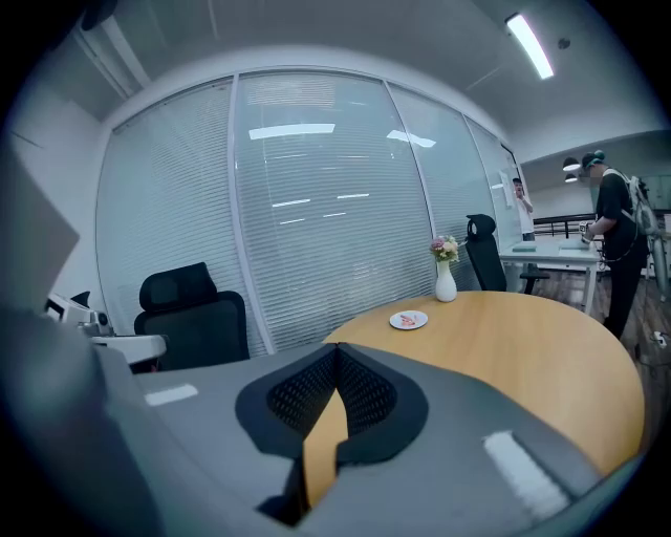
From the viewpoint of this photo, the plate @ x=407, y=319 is 61.5 centimeters away.
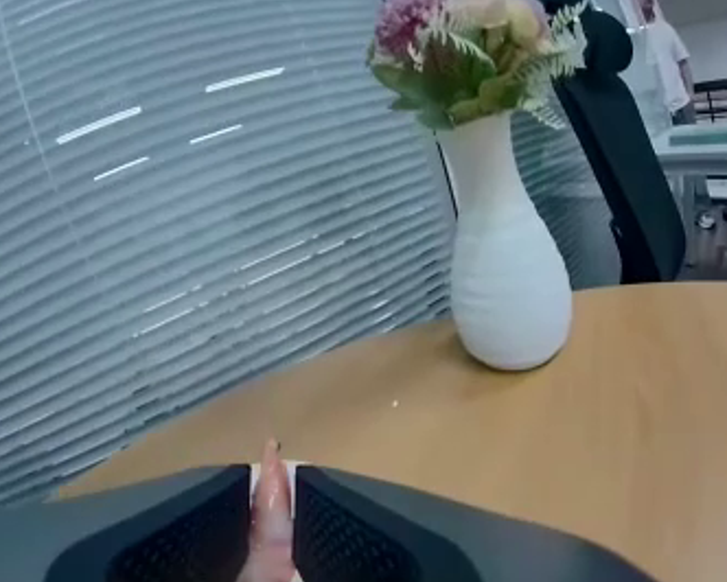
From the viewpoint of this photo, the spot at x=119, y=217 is 30.5 centimeters away.
